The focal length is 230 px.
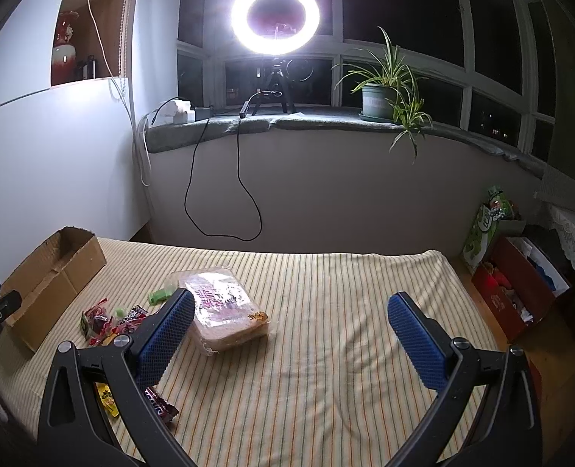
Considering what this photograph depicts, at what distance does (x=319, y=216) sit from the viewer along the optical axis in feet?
2.25

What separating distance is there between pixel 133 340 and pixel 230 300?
0.629ft

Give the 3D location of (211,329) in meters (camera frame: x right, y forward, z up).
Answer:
(-0.077, 0.215, -0.097)

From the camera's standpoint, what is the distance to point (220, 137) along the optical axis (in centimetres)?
57.9

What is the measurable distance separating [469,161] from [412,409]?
69.8 centimetres

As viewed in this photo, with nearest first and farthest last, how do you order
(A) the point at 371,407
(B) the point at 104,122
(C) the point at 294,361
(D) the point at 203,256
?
(A) the point at 371,407, (C) the point at 294,361, (D) the point at 203,256, (B) the point at 104,122

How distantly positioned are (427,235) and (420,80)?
98.4 centimetres

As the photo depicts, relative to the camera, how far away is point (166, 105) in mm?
550

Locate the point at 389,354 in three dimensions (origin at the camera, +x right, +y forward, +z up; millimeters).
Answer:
(115, 222, -137)

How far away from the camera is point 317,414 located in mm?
171

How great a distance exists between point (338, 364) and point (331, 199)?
0.50 meters

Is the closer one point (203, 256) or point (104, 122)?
point (203, 256)

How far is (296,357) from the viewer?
0.755 feet

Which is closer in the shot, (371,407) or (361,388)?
(371,407)

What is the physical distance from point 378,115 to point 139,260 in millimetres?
673

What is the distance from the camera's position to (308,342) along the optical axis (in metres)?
0.25

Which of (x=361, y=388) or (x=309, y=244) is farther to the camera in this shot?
(x=309, y=244)

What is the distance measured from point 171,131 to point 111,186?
245mm

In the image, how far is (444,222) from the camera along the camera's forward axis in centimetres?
65.6

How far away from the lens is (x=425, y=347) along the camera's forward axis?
0.223ft

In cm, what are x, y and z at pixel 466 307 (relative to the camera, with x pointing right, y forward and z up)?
(25.2, 24.9, -10.7)

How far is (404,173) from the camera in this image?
58.7cm

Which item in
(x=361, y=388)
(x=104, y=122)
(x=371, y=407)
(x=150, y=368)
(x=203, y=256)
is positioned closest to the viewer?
(x=150, y=368)
